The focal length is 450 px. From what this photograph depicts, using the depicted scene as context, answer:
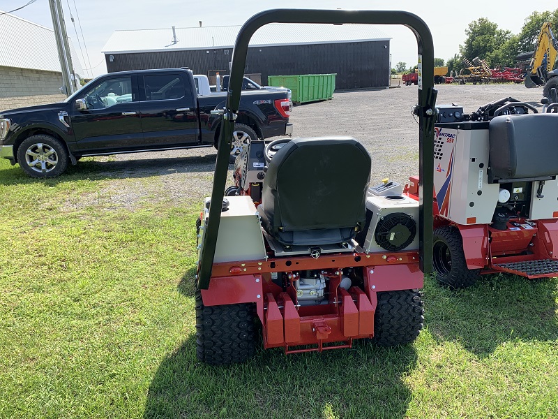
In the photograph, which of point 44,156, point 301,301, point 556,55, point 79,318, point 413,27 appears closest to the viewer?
point 413,27

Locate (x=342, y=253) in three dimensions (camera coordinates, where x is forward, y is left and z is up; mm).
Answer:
(2938, -413, -286)

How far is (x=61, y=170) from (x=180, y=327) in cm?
663

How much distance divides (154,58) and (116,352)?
34.7 m

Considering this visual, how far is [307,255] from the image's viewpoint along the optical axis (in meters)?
2.89

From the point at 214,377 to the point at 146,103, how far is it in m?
7.26

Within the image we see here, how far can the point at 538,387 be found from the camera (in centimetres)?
283

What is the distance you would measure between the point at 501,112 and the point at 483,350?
217 centimetres

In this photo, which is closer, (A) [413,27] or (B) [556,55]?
(A) [413,27]

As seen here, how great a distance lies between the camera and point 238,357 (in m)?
3.00

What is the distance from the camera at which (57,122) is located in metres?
8.73

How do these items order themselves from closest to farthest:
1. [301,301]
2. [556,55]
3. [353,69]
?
[301,301], [556,55], [353,69]

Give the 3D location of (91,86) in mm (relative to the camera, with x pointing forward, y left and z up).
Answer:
(8930, 3696, 2407)

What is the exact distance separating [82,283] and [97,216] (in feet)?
7.61

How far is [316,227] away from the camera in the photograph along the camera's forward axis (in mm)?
2713

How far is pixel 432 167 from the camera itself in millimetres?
2430

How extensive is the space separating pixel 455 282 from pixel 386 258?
1477 mm

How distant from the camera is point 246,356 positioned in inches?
119

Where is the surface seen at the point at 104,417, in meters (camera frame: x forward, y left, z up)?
(2.68, 1.03, -1.22)

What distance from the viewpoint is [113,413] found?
8.82 feet

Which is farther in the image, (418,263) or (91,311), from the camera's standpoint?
(91,311)

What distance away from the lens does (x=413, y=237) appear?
2.92 meters

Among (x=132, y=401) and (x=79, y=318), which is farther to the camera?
(x=79, y=318)
